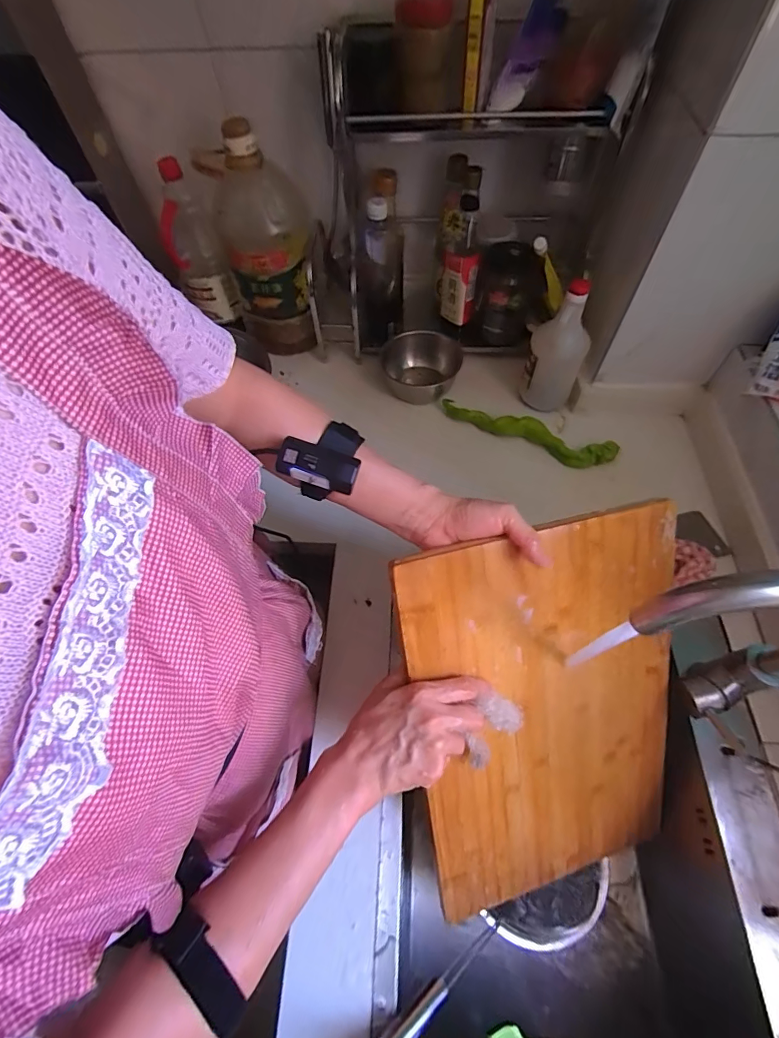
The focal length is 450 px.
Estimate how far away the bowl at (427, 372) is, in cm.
81.6
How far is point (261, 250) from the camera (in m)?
0.700
